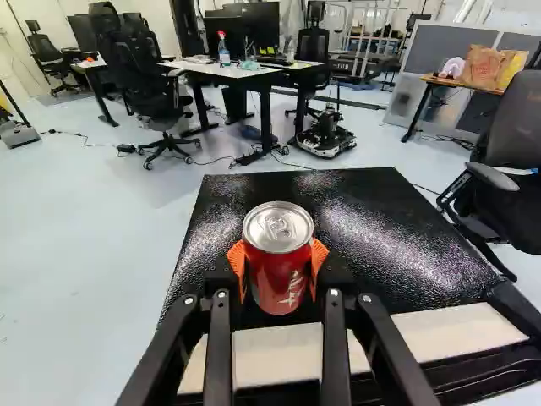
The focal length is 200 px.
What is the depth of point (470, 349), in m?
0.21
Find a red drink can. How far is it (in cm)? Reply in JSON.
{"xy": [279, 275], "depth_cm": 15.6}
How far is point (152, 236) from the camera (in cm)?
136.7
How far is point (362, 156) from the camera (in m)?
2.29
